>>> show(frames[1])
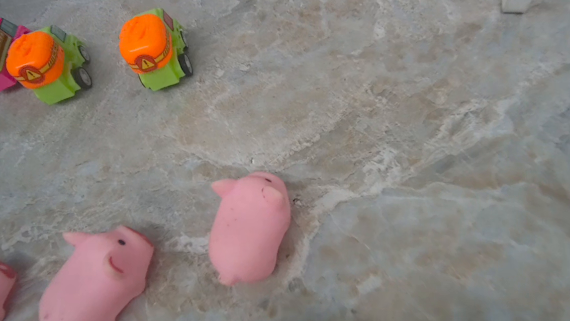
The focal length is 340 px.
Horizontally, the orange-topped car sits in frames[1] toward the left.
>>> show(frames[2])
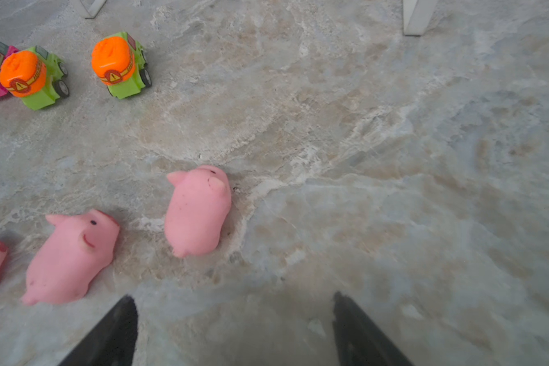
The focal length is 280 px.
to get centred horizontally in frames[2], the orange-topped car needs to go right.
